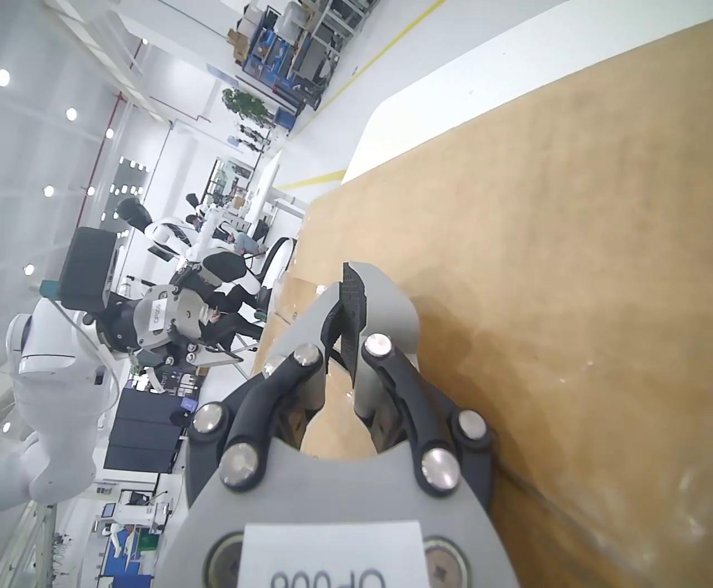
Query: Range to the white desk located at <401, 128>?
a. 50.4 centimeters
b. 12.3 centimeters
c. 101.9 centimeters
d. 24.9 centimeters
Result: a
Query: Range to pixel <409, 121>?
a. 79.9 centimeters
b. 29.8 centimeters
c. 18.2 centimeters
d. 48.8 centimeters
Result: d
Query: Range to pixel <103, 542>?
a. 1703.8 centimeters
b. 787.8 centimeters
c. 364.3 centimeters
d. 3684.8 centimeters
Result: c
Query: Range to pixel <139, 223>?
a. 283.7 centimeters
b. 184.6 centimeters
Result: b
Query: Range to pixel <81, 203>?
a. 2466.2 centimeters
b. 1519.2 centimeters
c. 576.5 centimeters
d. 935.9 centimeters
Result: c
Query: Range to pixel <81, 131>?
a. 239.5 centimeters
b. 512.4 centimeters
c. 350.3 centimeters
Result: b
